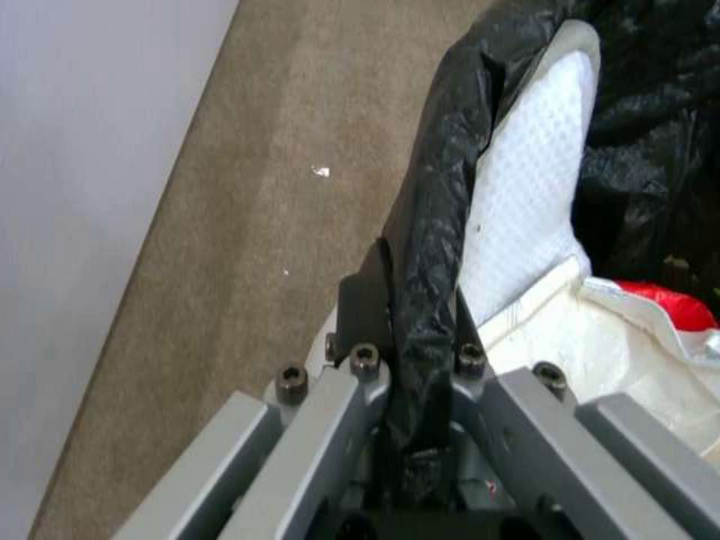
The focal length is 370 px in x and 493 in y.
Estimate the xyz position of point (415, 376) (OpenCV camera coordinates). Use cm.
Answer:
(1.5, 2.0, 9.3)

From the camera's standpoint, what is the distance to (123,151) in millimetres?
460

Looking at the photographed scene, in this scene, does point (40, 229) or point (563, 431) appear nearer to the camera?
point (563, 431)

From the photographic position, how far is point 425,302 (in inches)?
3.84

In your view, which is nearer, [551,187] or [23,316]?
[551,187]

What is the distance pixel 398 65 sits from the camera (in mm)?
740

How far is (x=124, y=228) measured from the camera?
48.7 centimetres

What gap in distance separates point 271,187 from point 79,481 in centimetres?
38.1

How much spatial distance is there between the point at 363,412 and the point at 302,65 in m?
0.710

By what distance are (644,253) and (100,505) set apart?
540mm

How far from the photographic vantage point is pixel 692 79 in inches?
5.81

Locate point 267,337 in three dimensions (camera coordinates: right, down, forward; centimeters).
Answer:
(-12.6, 6.9, 50.6)

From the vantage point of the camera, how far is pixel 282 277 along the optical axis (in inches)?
21.35

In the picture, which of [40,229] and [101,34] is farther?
[101,34]

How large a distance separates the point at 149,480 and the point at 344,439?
45.4 cm

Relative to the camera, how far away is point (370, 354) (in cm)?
9.8

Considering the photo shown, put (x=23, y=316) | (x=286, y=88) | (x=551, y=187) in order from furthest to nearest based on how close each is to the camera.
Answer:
(x=286, y=88)
(x=23, y=316)
(x=551, y=187)

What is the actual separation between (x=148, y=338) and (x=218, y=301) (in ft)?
0.314

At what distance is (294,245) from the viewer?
563mm

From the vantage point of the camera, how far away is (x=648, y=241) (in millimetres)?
187

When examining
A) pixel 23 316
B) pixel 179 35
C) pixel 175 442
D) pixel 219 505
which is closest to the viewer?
pixel 219 505

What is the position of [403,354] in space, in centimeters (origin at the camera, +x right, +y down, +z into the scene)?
(1.2, 1.6, 9.5)

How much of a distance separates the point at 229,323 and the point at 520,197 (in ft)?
1.459
